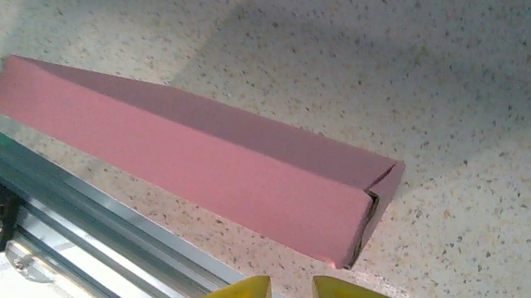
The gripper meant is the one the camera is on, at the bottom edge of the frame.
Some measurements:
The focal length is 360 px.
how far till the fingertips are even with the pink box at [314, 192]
about 3.8 cm

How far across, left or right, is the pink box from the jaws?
right by 0.8 cm

